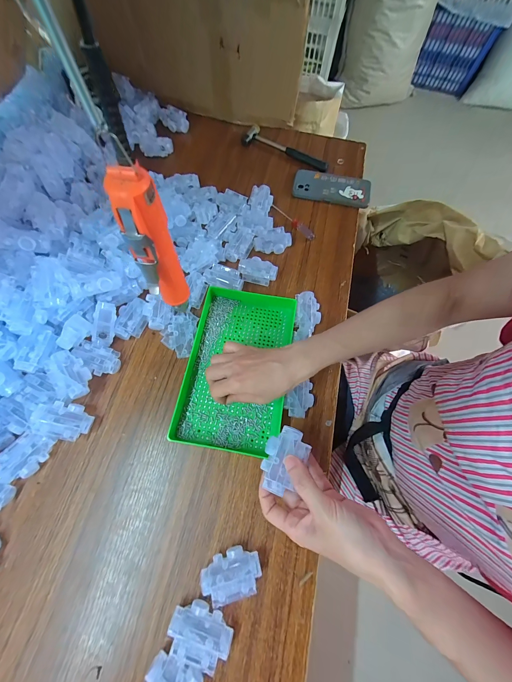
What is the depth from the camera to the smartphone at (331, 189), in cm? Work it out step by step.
Opposite edges: (293, 182), (370, 196)
True size across the view ~ 16.9 cm
Size in the image = sqrt((370 - 293)**2 + (196 - 182)**2) = 78 px
Focal length ~ 260 px
Distance = focal length * true size / size in the image = 260 * 16.9 / 78 = 56.3 cm
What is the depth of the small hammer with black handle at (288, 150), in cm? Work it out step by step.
Opposite edges: (243, 134), (327, 164)
True size across the view ~ 20.5 cm
Size in the image = sqrt((327 - 243)**2 + (164 - 134)**2) = 89 px
Distance = focal length * true size / size in the image = 260 * 20.5 / 89 = 59.9 cm
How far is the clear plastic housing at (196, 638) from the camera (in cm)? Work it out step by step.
Opposite edges: (171, 617), (229, 654)
True size across the view ~ 7.7 cm
Size in the image = sqrt((229 - 171)**2 + (654 - 617)**2) = 69 px
Distance = focal length * true size / size in the image = 260 * 7.7 / 69 = 29.0 cm
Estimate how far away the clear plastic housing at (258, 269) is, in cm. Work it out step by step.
Opposite edges: (238, 265), (276, 276)
True size across the view ~ 7.4 cm
Size in the image = sqrt((276 - 238)**2 + (276 - 265)**2) = 40 px
Distance = focal length * true size / size in the image = 260 * 7.4 / 40 = 48.1 cm
